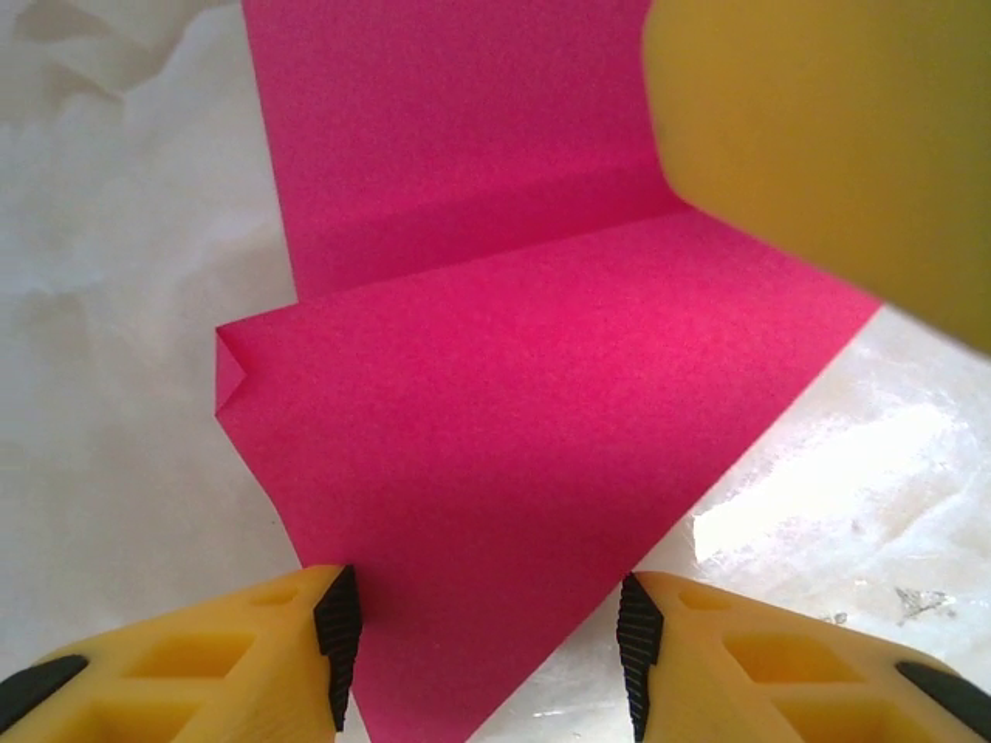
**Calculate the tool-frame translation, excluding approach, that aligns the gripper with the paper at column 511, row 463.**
0.3 centimeters right, then 1.5 centimeters up

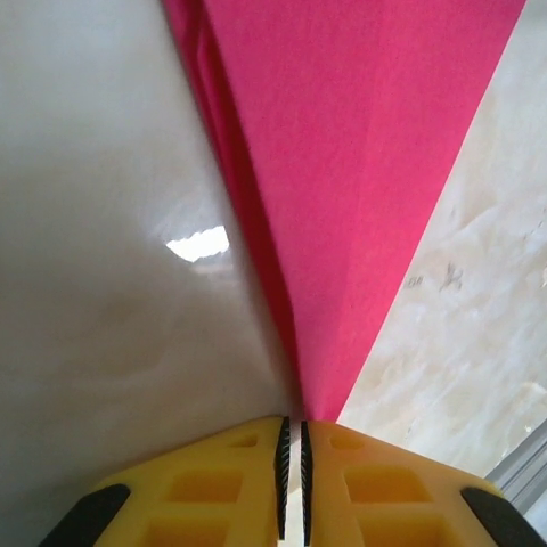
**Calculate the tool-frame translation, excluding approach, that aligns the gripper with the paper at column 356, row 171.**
1.0 centimeters right, then 5.5 centimeters up

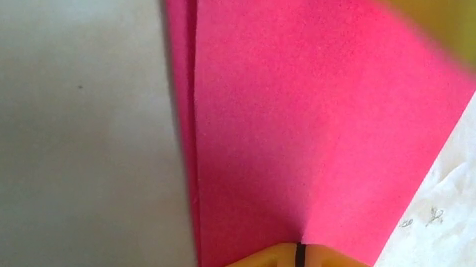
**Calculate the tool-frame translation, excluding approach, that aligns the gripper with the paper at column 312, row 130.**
0.3 centimeters right, then 3.3 centimeters up

